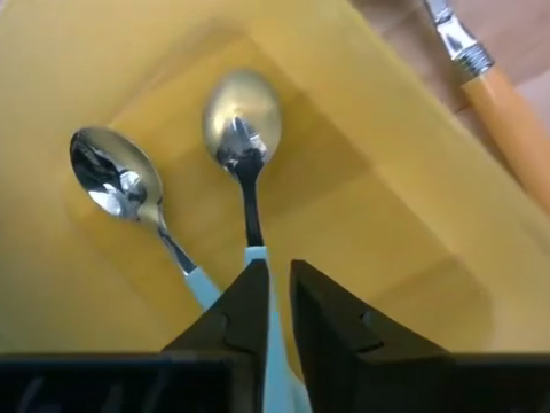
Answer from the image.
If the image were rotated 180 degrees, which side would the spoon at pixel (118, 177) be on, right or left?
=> right
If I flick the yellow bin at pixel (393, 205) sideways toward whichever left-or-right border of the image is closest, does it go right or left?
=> right
